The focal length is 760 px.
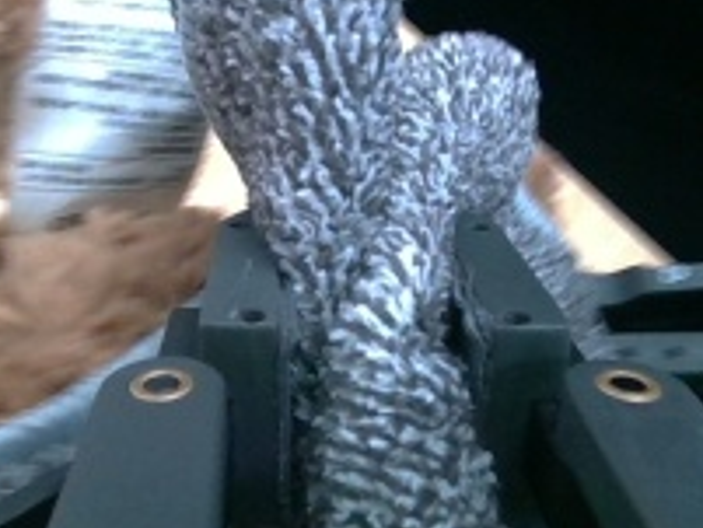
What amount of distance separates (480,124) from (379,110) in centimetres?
1.8

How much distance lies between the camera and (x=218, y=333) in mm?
81

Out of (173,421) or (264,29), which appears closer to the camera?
(173,421)

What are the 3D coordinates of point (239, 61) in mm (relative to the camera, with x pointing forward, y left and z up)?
(91, 13, 24)

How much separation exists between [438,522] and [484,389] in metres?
0.015

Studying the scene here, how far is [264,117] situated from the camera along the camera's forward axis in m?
0.093

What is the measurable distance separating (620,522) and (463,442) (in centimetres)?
2.5

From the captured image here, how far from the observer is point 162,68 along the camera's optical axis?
16.7 cm

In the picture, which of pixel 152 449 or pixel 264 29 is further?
pixel 264 29

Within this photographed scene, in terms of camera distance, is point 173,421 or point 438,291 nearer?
point 173,421

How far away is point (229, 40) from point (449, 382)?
48 millimetres

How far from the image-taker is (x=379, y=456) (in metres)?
0.082

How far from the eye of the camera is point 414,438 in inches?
3.26

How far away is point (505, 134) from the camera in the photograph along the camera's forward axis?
11.1 cm

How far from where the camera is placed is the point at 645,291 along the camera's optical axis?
0.168 metres

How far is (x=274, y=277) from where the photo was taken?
91 mm

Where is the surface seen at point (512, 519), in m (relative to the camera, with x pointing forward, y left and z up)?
(0.084, -0.018, -0.028)

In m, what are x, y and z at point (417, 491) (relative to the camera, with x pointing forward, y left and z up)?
(0.081, -0.007, -0.024)

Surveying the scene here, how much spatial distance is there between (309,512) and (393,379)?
17mm

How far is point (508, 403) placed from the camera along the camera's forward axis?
0.082 metres

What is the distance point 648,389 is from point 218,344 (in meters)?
0.044
